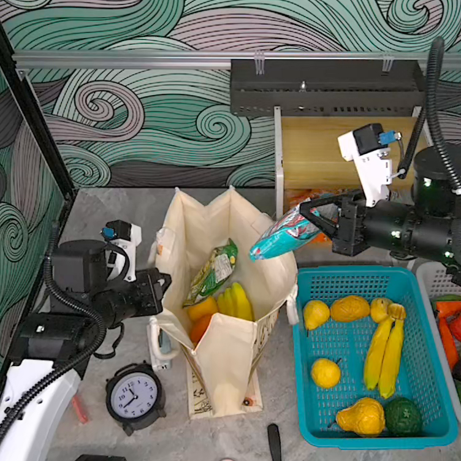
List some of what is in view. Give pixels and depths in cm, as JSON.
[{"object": "green yellow snack bag", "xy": [218, 267], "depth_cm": 94.4}, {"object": "large yellow banana bunch", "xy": [235, 301], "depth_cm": 92.5}, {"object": "peach fruit", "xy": [208, 306], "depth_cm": 93.2}, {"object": "teal plastic basket", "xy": [370, 372], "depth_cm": 86.1}, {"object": "small yellow banana bunch", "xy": [382, 360], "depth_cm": 89.2}, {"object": "yellow mango", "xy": [349, 308], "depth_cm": 93.9}]
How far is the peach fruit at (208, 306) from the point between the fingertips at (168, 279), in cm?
19.9
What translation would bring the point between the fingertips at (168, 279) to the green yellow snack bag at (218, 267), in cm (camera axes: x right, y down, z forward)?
6.7, -0.2, 18.8
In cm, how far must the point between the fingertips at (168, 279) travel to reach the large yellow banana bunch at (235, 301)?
20.9
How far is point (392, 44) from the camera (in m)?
0.96
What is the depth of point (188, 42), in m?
0.96
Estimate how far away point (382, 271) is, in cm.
93.8
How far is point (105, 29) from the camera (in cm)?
94.4
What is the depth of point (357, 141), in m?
0.51
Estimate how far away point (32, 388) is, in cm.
46.0
